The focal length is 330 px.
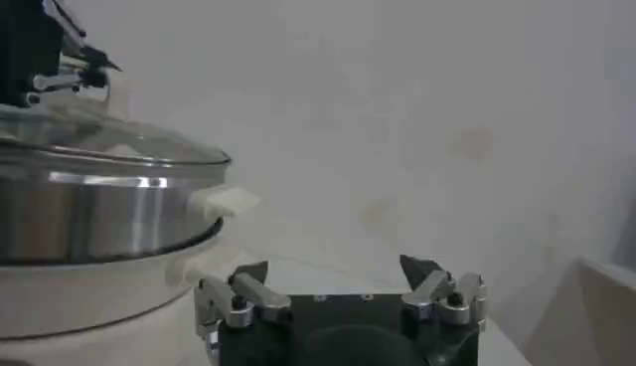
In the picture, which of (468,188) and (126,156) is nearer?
(126,156)

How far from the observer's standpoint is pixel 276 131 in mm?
638

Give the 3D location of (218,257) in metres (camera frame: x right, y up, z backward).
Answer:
(-0.099, -0.067, -0.314)

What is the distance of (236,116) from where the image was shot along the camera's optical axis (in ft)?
2.105

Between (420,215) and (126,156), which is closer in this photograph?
(126,156)

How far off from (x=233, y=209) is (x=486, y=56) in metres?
0.574

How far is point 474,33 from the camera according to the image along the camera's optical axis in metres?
0.602

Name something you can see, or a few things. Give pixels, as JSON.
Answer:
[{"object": "glass lid", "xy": [119, 147]}]

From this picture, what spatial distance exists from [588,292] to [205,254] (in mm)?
785

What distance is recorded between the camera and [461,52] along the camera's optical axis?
60.7 centimetres

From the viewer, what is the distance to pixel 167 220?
10.30 inches

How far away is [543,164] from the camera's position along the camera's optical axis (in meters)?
0.633

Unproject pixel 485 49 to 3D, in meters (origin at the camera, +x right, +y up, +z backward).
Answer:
(0.311, 0.261, -0.606)

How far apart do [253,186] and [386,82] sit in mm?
329

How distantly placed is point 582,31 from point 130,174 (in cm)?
78.0

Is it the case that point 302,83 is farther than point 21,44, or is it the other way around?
point 302,83

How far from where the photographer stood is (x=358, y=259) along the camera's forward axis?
26.41 inches

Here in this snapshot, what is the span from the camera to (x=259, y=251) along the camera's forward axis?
671 millimetres
